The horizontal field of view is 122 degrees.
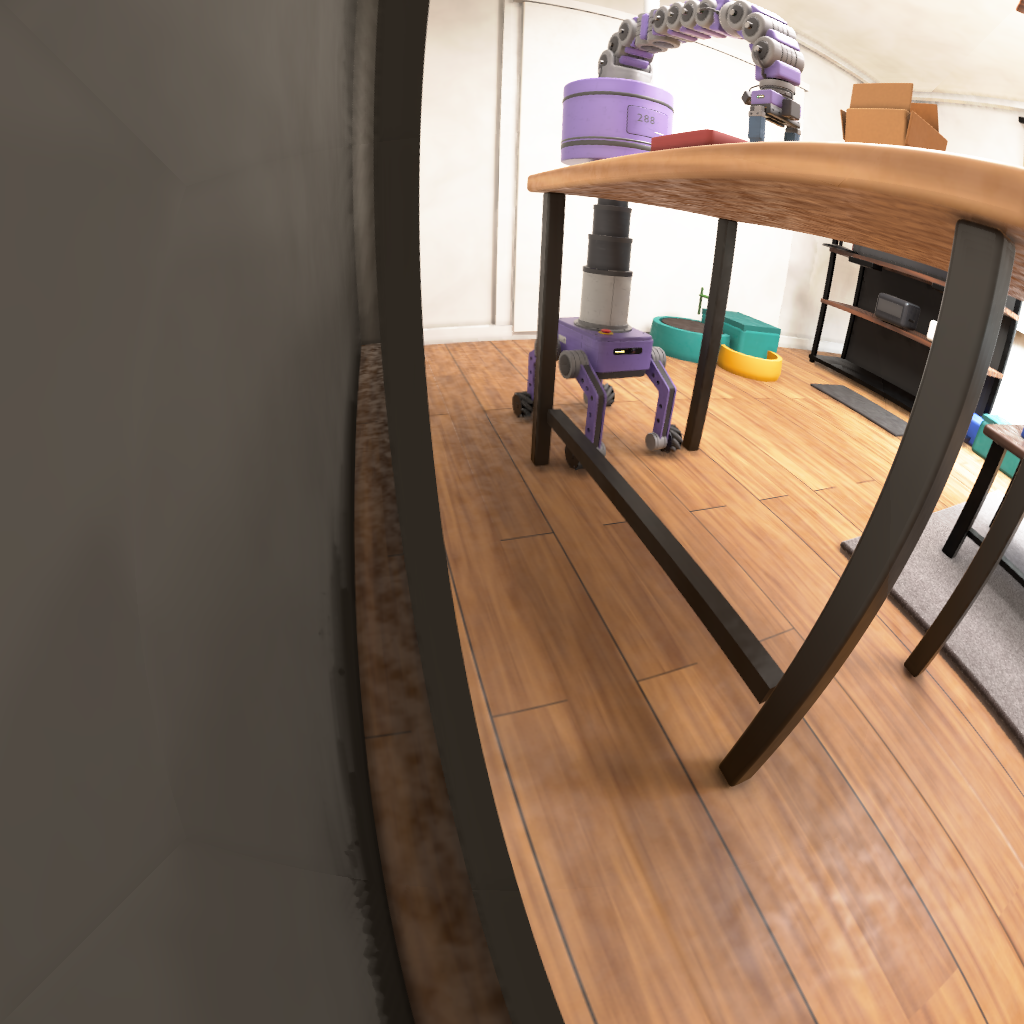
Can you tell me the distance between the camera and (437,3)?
156.3 cm

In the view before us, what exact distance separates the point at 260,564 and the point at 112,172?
0.300m

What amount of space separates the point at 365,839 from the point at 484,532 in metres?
0.814

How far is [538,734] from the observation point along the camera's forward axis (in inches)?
29.58

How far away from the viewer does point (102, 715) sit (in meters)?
0.113

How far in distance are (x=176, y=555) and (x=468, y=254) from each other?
2.777 meters

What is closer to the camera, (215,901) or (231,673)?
(215,901)

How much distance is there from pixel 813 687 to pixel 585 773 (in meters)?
0.384

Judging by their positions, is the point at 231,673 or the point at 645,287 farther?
the point at 645,287

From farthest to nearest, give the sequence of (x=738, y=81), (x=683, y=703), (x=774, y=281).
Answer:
(x=774, y=281) → (x=738, y=81) → (x=683, y=703)

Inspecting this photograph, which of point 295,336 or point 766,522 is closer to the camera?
point 295,336

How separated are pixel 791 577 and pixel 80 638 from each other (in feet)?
4.282

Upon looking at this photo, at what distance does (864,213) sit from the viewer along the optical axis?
395 millimetres

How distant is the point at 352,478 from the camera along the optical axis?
133.7 cm

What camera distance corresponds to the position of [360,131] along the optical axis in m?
2.006

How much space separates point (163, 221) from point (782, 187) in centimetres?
59.2

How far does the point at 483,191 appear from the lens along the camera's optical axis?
2.326 m

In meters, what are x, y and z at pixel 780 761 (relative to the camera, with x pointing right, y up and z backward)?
(0.472, -0.439, -0.678)

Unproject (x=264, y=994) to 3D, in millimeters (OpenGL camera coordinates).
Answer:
(-122, -238, -128)

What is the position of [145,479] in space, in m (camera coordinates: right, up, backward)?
(-0.167, 0.015, -0.175)

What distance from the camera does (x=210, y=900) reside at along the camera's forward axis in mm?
132

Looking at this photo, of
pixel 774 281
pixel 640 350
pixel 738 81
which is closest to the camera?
pixel 640 350

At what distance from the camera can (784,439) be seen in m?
1.797
